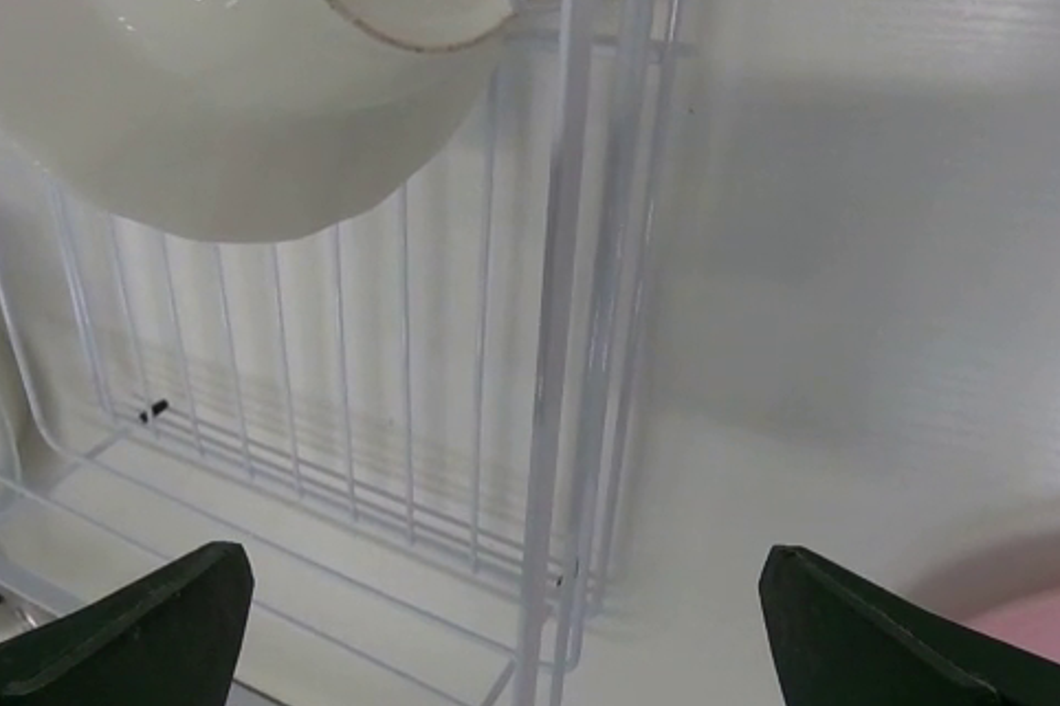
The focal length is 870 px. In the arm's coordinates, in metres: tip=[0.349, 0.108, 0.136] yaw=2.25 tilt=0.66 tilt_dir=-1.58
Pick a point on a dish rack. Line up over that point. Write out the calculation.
Dish rack: pixel (381, 401)
Going straight down, the gripper lands at: (747, 327)
Gap right in the picture ≈ -0.145 m
Gap up in the picture ≈ -0.057 m
Picture right, in the arm's axes = (cos(yaw), sin(yaw)) = (cos(2.25), sin(2.25)) = (-0.628, 0.778)
Picture up, in the arm's axes = (-sin(yaw), cos(yaw)) = (-0.778, -0.628)
Move = gap right × picture right + gap up × picture up = -0.145 × (-0.628, 0.778) + (-0.057) × (-0.778, -0.628) = (0.135, -0.077) m
Goal = tip + move = (0.349, 0.108) + (0.135, -0.077) = (0.484, 0.031) m
Length of the move = √(0.135² + (-0.077)²) = 0.155 m
Lined up to begin with (within 0.02 m)? 0.155 ≥ 0.02, so no
